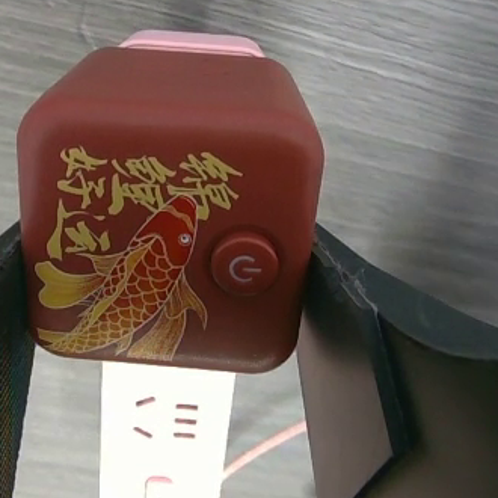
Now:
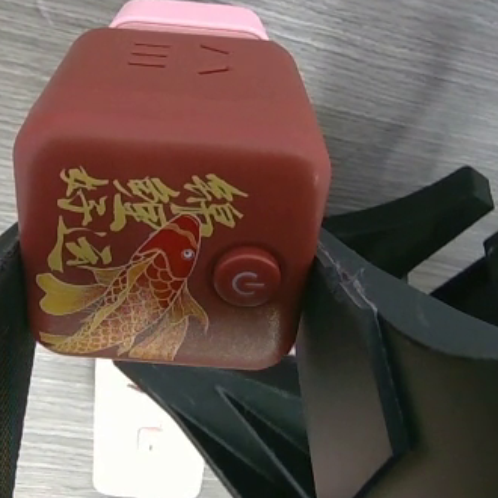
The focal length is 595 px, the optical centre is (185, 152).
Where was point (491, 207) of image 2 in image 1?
moved
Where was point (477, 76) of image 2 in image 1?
out of view
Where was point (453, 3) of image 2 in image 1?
out of view
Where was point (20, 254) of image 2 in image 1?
on the gripper
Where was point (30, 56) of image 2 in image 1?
hidden
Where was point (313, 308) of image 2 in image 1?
on the gripper
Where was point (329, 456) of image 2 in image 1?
on the gripper
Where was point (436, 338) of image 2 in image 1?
on the gripper
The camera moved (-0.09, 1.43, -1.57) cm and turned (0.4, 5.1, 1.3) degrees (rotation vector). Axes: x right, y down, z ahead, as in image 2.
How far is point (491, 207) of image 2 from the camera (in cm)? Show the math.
Match in image 1: it moved, so can't triangulate
Depth ≈ 20.6 cm
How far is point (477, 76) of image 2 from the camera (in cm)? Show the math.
Match in image 1: out of view, so can't triangulate
Depth ≈ 25.6 cm
